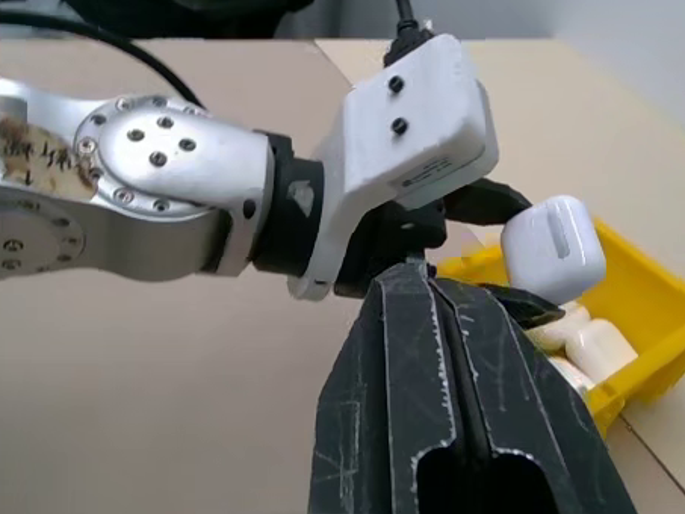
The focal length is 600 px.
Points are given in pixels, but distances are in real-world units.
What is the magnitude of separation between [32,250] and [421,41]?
6.04 inches

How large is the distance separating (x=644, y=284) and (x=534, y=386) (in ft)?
1.177

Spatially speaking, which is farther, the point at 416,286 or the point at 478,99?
the point at 478,99

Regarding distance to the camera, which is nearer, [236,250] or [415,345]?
[415,345]

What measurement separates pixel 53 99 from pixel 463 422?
0.661 feet

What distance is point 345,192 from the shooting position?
20.0 centimetres

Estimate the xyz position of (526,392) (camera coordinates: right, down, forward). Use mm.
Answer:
(20, 15, 64)

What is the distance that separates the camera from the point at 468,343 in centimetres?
7.0

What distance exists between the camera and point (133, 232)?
208 mm

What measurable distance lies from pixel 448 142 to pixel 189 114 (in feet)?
0.333

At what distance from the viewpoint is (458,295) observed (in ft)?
0.260

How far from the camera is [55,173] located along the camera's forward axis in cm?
19.9

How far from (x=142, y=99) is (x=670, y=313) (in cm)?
32.9

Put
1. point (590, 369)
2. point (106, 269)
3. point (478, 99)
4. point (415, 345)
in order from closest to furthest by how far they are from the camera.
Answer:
1. point (415, 345)
2. point (478, 99)
3. point (106, 269)
4. point (590, 369)

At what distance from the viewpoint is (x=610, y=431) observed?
35.3 centimetres

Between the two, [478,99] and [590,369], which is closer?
[478,99]

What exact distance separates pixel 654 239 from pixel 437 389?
539 millimetres

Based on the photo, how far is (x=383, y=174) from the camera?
0.192 metres

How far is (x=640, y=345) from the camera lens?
38.6 cm

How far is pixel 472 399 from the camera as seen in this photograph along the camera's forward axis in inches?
2.51

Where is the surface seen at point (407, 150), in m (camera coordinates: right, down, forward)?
(0.021, -0.033, 0.187)

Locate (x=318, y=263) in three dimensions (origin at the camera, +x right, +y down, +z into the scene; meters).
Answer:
(-0.009, 0.003, 0.228)

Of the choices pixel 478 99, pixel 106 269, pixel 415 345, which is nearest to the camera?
pixel 415 345
